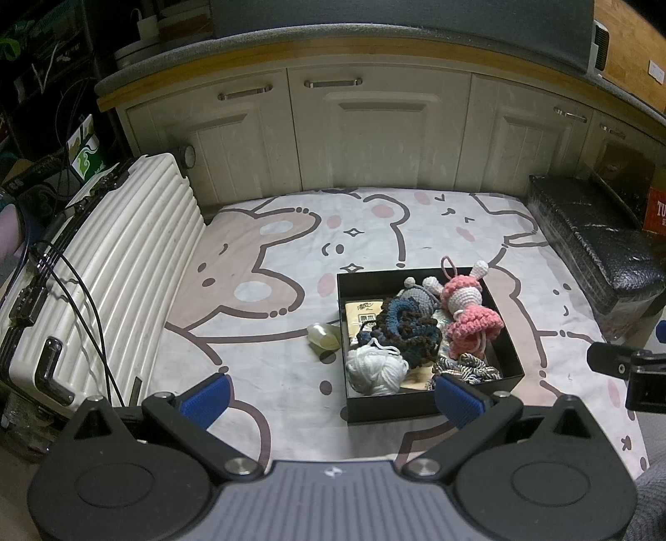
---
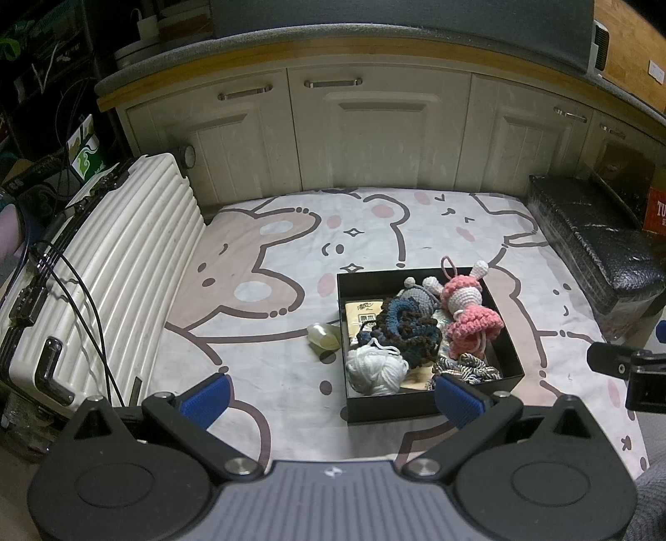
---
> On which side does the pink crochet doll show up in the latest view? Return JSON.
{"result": "right"}
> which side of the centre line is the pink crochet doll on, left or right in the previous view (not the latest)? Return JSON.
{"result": "right"}
